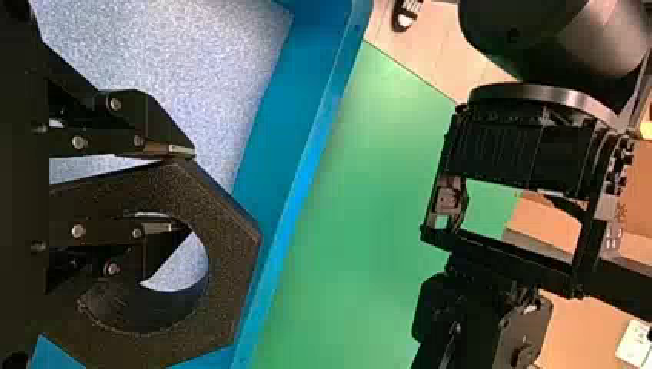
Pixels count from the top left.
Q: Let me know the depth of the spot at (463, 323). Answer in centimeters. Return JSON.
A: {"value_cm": 19.3}
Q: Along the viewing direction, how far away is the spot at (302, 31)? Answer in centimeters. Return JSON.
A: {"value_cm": 30.4}
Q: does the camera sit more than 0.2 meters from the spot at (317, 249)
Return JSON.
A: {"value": true}
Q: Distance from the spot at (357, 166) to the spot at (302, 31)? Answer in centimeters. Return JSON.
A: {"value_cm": 20.4}
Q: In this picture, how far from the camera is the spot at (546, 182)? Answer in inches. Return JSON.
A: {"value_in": 7.3}
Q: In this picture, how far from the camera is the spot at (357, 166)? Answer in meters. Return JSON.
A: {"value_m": 0.460}
